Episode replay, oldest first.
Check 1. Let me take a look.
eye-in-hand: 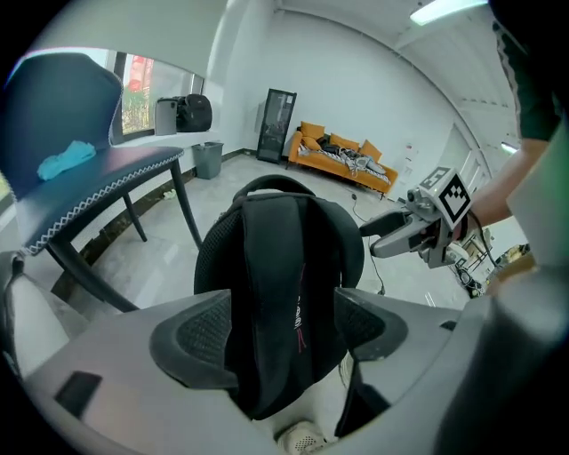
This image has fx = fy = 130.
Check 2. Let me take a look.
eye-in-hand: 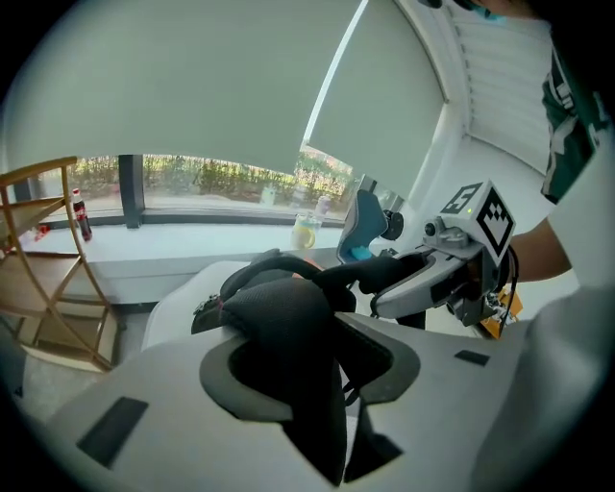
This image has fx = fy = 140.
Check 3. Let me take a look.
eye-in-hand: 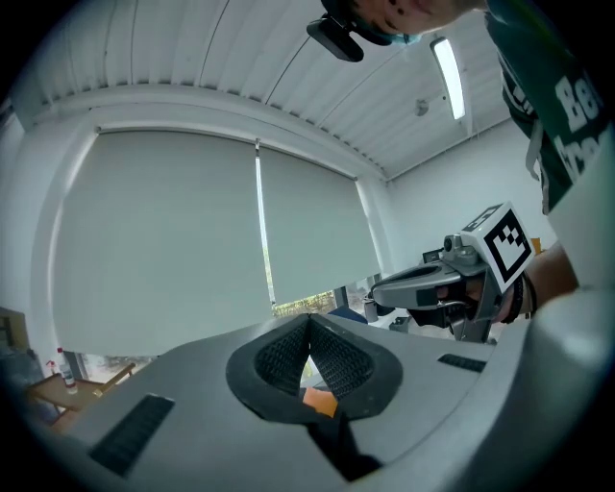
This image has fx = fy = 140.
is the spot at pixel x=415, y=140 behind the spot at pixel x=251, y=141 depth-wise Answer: Yes.
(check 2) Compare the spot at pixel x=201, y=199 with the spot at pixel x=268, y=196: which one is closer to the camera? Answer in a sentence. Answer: Between the spot at pixel x=201, y=199 and the spot at pixel x=268, y=196, the one closer to the camera is the spot at pixel x=201, y=199.
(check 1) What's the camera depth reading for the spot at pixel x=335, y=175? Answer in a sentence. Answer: The distance from the camera to the spot at pixel x=335, y=175 is 2.28 m.
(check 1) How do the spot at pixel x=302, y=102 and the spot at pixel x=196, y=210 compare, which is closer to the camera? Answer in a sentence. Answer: In the comparison between the spot at pixel x=302, y=102 and the spot at pixel x=196, y=210, the closer to the camera is the spot at pixel x=196, y=210.
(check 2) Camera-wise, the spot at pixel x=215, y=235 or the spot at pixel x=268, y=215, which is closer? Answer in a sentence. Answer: When the spot at pixel x=215, y=235 and the spot at pixel x=268, y=215 are compared by distance to the camera, the closer is the spot at pixel x=215, y=235.
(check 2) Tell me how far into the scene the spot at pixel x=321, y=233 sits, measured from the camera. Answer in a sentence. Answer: The distance from the camera to the spot at pixel x=321, y=233 comes out to 1.23 m.
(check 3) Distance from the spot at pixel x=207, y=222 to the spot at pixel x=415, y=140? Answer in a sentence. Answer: The actual distance between the spot at pixel x=415, y=140 and the spot at pixel x=207, y=222 is close to 3.59 m.
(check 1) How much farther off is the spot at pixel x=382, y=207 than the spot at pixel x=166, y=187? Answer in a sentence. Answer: The spot at pixel x=382, y=207 sits deeper in the scene than the spot at pixel x=166, y=187, by 1.10 m.
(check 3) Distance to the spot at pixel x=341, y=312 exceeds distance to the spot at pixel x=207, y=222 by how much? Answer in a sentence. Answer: Measured from the camera, the spot at pixel x=341, y=312 sits behind the spot at pixel x=207, y=222 by 0.18 m.
